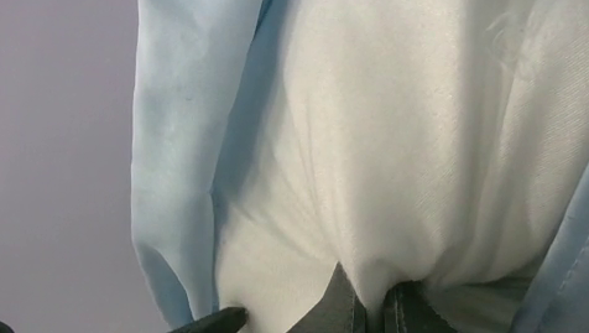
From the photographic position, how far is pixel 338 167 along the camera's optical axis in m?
0.113

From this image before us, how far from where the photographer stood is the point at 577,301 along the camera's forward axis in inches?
3.89

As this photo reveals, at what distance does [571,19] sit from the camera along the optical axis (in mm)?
91

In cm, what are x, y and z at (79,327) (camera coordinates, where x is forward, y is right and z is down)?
(68.7, -25.7, 19.7)

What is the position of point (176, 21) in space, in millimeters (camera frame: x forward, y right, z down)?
(152, -30, -38)

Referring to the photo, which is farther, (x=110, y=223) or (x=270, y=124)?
(x=110, y=223)

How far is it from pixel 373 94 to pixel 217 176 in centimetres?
7.4

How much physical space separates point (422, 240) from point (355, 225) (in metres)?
0.014

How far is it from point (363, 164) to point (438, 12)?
1.30 inches

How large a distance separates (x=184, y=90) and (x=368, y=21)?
0.063 meters

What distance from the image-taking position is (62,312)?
680 millimetres

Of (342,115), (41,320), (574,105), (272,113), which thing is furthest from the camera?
(41,320)

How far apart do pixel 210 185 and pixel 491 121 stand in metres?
0.096

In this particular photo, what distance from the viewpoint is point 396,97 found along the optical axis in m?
0.108

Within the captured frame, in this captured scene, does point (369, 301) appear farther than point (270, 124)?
No

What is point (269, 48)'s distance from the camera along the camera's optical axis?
0.476ft

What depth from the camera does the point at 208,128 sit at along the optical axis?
161mm

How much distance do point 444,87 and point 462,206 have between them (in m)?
0.023

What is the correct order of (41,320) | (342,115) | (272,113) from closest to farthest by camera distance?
(342,115) < (272,113) < (41,320)

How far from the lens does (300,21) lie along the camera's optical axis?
0.132 metres

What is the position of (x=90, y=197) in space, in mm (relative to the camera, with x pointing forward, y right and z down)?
(668, -232, 38)

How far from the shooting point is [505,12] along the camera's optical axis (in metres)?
0.097

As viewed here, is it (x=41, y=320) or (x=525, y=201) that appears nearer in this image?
(x=525, y=201)
